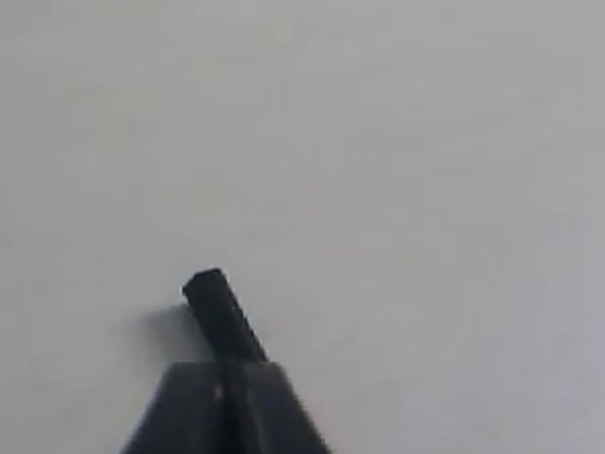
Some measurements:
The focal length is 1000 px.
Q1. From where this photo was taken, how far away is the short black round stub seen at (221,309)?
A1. 13.8 inches

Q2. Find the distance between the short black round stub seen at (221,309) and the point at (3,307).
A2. 2.9 inches

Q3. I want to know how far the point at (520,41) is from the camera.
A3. 20.6 inches

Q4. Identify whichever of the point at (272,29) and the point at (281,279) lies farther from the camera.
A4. The point at (272,29)

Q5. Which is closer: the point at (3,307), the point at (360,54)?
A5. The point at (3,307)

